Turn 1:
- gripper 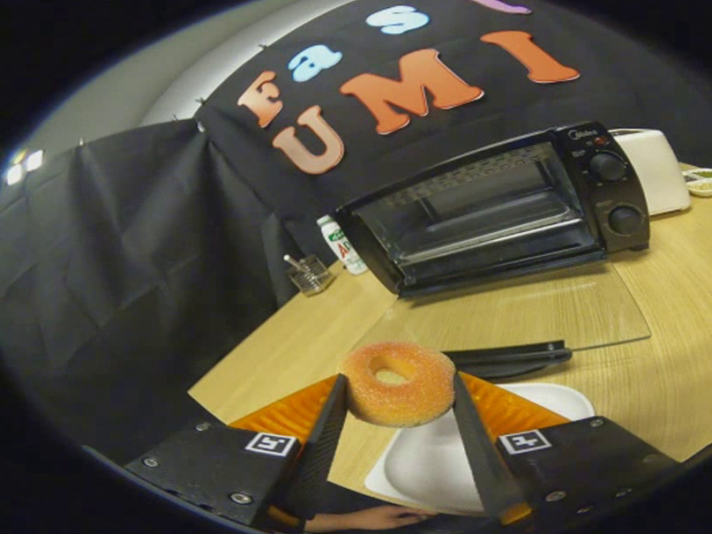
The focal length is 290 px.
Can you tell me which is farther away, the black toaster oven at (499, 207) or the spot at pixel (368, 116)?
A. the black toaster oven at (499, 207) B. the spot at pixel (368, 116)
B
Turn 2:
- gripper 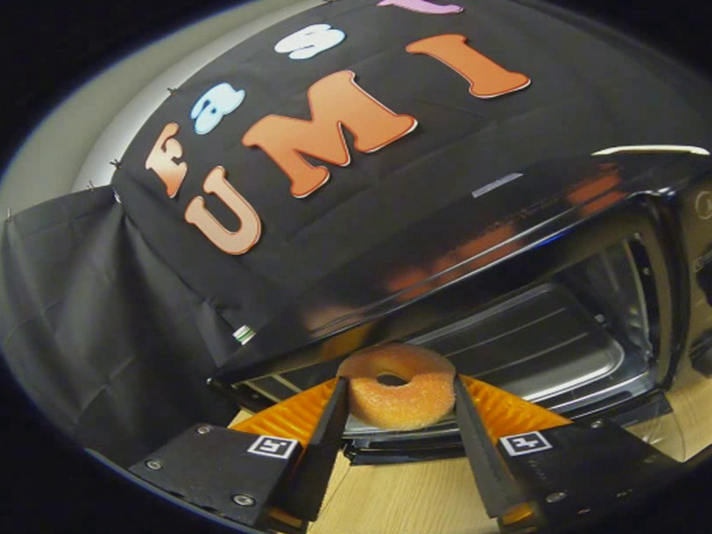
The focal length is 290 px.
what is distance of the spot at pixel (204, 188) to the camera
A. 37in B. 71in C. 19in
A
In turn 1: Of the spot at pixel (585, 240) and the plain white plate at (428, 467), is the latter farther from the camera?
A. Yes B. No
B
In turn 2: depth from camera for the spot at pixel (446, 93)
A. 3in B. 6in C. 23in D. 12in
C
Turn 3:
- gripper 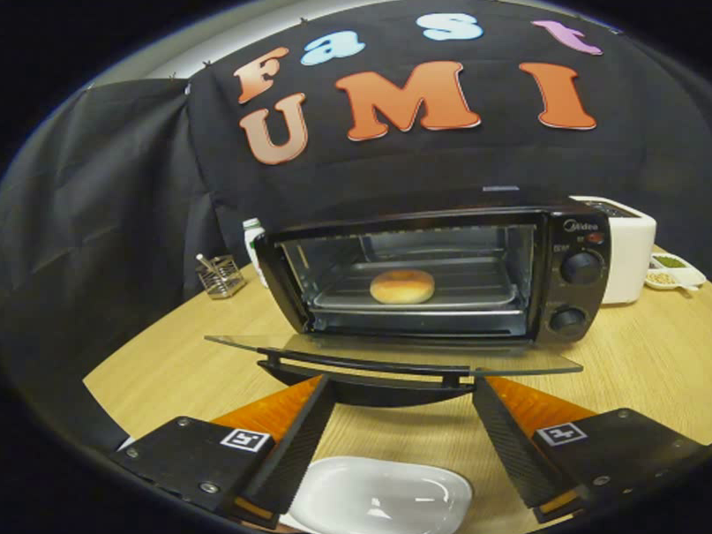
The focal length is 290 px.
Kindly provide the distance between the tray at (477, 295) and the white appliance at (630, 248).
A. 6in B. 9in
B
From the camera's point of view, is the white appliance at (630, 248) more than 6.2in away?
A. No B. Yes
B
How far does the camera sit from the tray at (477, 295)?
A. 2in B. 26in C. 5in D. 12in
D
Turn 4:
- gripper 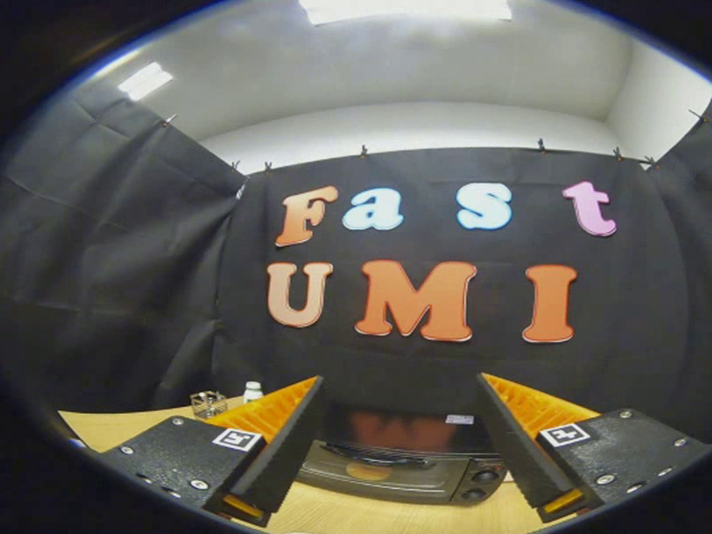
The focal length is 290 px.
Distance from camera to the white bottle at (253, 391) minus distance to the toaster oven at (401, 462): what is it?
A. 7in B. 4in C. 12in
C
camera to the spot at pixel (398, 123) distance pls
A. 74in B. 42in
A
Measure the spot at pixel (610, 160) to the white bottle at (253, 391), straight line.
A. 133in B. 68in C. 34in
B
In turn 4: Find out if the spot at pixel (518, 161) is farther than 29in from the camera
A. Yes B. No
A
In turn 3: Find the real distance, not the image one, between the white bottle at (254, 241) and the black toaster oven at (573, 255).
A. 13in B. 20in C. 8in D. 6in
A
